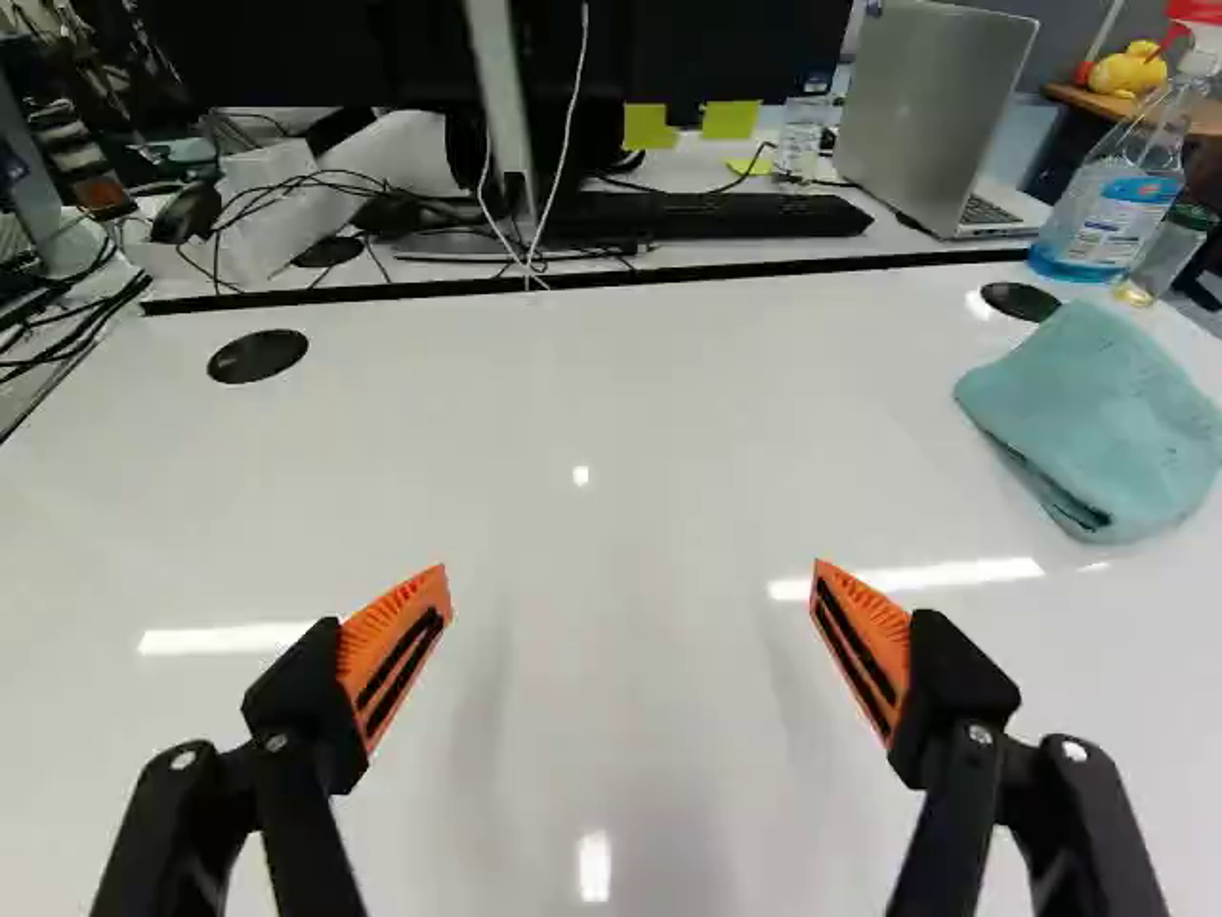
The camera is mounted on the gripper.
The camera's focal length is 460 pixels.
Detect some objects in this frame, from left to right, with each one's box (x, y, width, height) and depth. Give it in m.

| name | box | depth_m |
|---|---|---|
| black computer monitor | [136, 0, 345, 111] | 0.442 |
| black computer mouse | [149, 180, 72, 65] | 0.462 |
| black computer mouse | [206, 329, 103, 57] | 0.420 |
| black computer mouse | [351, 195, 73, 42] | 0.584 |
| black computer monitor | [512, 0, 340, 107] | 0.508 |
| black keyboard | [544, 191, 329, 52] | 0.584 |
| yellow sticky note | [622, 103, 56, 48] | 0.597 |
| yellow sticky note | [701, 101, 59, 38] | 0.605 |
| yellow sticky note | [726, 149, 47, 27] | 0.807 |
| clear plastic bottle | [773, 96, 56, 87] | 0.672 |
| silver laptop | [834, 0, 214, 239] | 0.560 |
| teal cloth | [955, 302, 267, 242] | 0.318 |
| black keyboard | [960, 195, 62, 30] | 0.640 |
| black computer mouse | [980, 283, 82, 40] | 0.521 |

